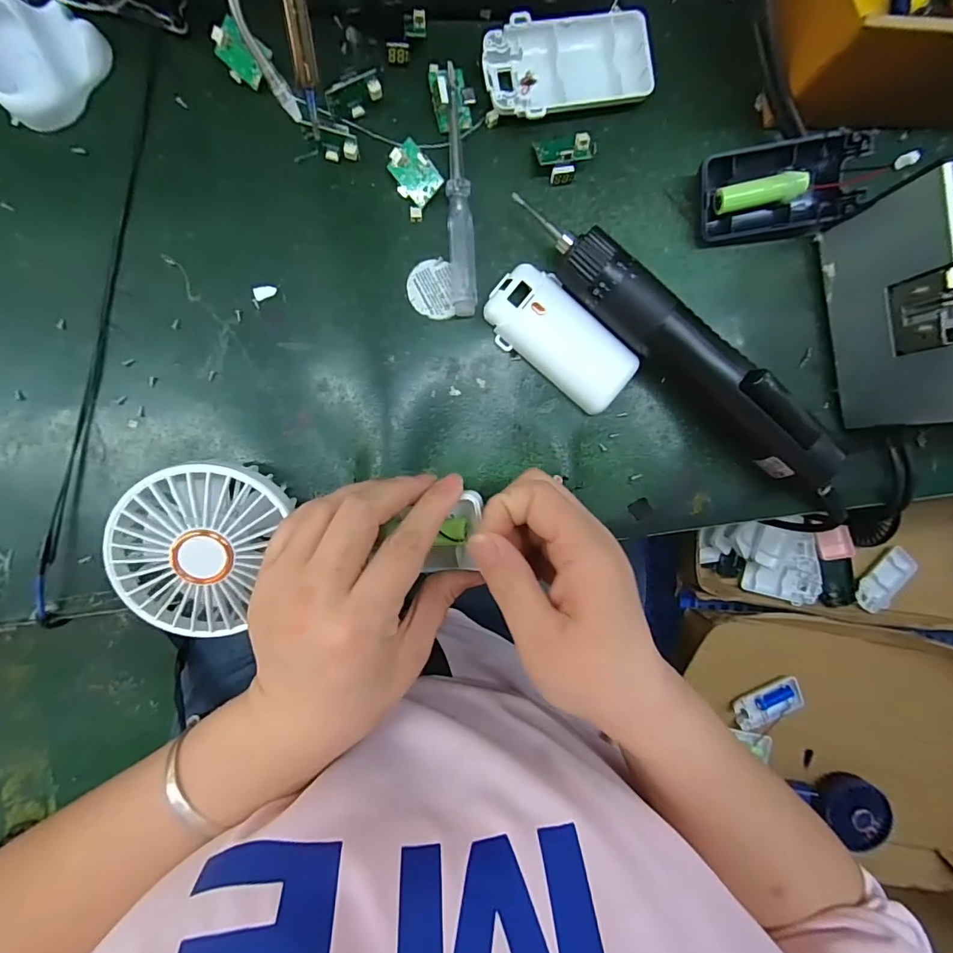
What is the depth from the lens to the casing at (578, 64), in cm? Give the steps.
Edge pixels: (481, 67), (653, 63)
Real size parallel to the image plane ~ 9.8 cm
Size in pixels = sqrt((653 - 481)**2 + (67 - 63)**2) = 172 px
Focal length ~ 480 px
Distance from the camera = focal length * real size / size in pixels = 480 * 9.8 / 172 = 27.3 cm
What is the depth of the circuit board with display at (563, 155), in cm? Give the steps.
Edge pixels: (536, 162), (595, 146)
Real size parallel to the image plane ~ 3.6 cm
Size in pixels = sqrt((595 - 536)**2 + (162 - 146)**2) = 61 px
Distance from the camera = focal length * real size / size in pixels = 480 * 3.6 / 61 = 28.3 cm
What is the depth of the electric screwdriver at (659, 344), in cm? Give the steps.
Edge pixels: (514, 193), (832, 482)
Real size parallel to the image plane ~ 24.4 cm
Size in pixels = sqrt((832 - 514)**2 + (482 - 193)**2) = 430 px
Distance from the camera = focal length * real size / size in pixels = 480 * 24.4 / 430 = 27.2 cm
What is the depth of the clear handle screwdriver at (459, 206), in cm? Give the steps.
Edge pixels: (453, 65), (464, 318)
Real size parallel to the image plane ~ 14.5 cm
Size in pixels = sqrt((464 - 453)**2 + (318 - 65)**2) = 253 px
Distance from the camera = focal length * real size / size in pixels = 480 * 14.5 / 253 = 27.5 cm
